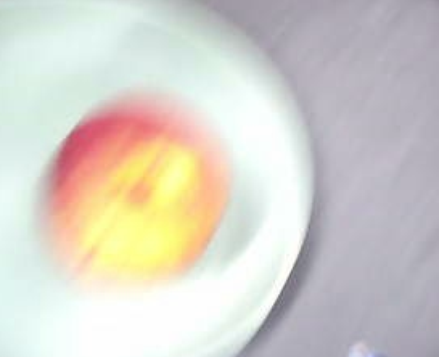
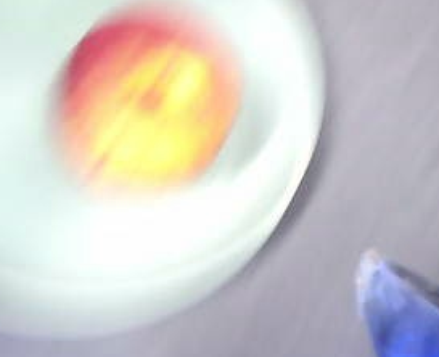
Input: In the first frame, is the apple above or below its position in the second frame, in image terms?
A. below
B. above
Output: A
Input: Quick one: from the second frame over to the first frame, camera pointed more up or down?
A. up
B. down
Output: A
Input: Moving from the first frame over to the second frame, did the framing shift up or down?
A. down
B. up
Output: A
